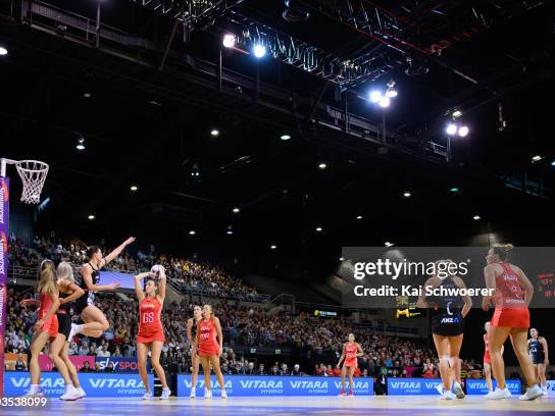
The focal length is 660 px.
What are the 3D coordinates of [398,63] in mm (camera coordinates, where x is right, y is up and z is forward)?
(3813, 4552, 20610)

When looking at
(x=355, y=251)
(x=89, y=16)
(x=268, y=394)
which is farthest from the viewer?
(x=355, y=251)

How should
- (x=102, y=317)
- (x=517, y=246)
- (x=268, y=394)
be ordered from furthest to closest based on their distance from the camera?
(x=517, y=246) > (x=268, y=394) > (x=102, y=317)

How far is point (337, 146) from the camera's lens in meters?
25.1

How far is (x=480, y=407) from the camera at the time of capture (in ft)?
24.3

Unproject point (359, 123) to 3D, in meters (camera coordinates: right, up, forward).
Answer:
(3.07, 3.14, 24.43)

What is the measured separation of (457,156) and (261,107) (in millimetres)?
10938

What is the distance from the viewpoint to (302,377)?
86.0 ft

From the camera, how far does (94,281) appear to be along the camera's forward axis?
1131 cm

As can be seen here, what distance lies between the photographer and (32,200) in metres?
13.2

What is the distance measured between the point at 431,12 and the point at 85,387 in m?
14.7

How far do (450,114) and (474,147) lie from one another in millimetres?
5468

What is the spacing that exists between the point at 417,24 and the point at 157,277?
11164mm

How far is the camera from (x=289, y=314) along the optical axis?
41.3 meters

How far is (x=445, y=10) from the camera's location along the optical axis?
18287 mm

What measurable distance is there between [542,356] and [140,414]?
17.6 m

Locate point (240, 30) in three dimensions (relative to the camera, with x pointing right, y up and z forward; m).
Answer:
(-1.10, 5.28, 19.44)

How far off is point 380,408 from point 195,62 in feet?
47.2

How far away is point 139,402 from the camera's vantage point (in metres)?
11.0

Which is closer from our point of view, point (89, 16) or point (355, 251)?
point (89, 16)

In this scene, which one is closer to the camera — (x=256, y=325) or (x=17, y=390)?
(x=17, y=390)

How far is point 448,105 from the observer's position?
83.3ft
